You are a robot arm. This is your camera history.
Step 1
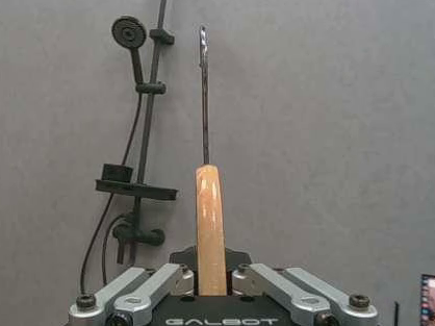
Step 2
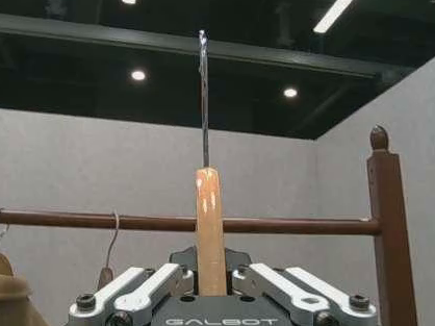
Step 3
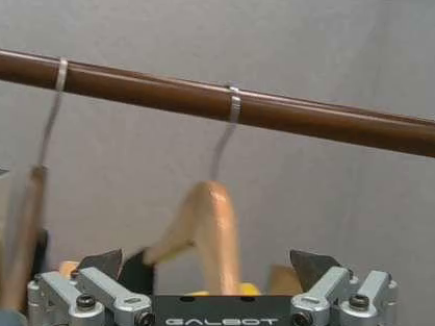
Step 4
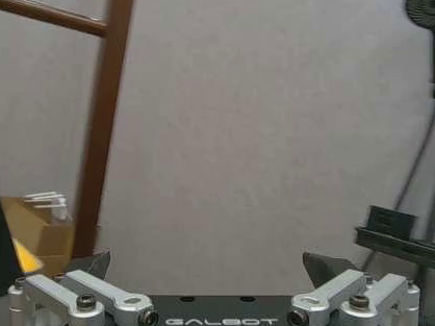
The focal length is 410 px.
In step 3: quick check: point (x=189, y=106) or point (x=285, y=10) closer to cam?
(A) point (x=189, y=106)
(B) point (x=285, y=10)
(A) point (x=189, y=106)
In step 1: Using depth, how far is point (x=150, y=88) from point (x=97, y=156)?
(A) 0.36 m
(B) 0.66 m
(A) 0.36 m
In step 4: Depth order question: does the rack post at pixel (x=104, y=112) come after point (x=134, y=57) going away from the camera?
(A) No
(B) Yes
(A) No
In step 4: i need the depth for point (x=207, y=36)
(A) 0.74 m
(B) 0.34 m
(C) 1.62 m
(C) 1.62 m
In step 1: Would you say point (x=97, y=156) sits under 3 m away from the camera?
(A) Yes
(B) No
(A) Yes
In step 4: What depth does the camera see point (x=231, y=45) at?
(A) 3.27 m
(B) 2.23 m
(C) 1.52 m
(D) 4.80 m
(C) 1.52 m
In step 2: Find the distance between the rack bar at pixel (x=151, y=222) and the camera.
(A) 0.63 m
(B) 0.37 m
(A) 0.63 m
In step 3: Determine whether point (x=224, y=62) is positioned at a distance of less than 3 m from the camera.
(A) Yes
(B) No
(A) Yes
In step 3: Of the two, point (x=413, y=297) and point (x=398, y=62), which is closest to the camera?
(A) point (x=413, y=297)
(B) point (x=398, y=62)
(A) point (x=413, y=297)
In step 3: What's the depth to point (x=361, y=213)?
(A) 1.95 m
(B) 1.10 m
(A) 1.95 m
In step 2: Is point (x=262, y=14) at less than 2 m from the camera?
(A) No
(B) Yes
(A) No
